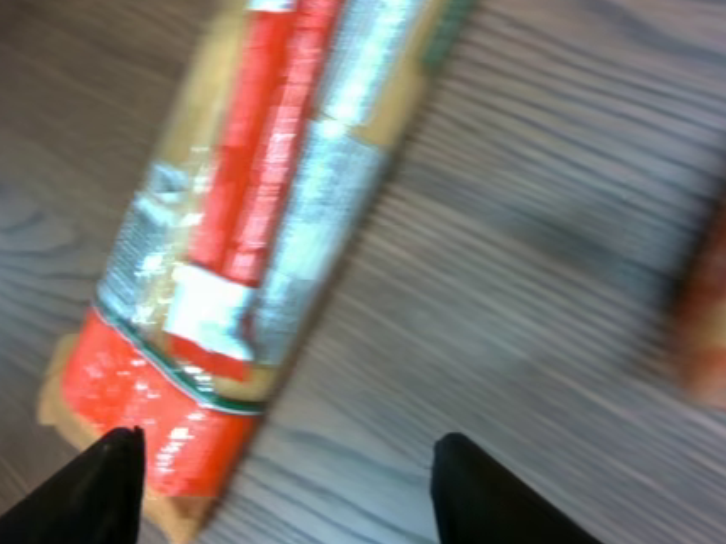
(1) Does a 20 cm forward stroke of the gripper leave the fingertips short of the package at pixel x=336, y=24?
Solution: No.
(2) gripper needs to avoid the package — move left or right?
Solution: Left.
